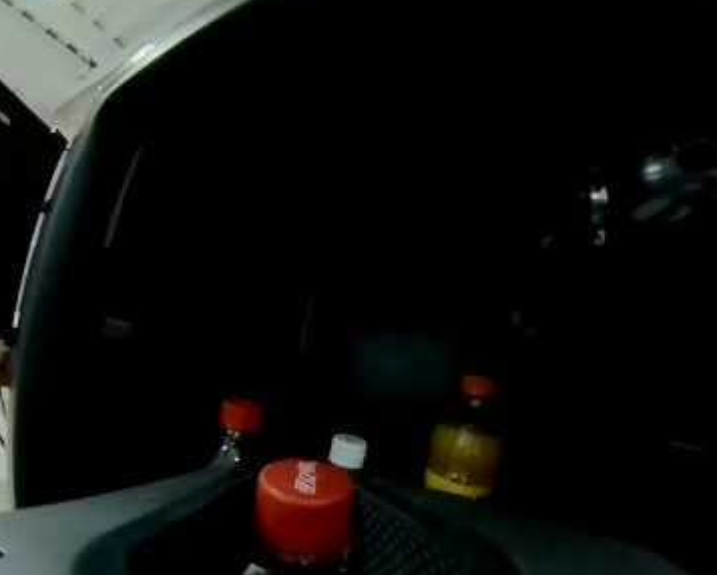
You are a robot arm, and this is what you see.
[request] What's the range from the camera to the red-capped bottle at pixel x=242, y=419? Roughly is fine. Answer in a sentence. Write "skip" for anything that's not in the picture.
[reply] The range from the camera to the red-capped bottle at pixel x=242, y=419 is 170 millimetres.
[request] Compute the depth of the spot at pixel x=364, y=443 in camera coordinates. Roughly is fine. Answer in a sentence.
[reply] Measured from the camera, the spot at pixel x=364, y=443 is 220 millimetres away.
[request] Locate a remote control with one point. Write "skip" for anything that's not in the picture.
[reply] skip
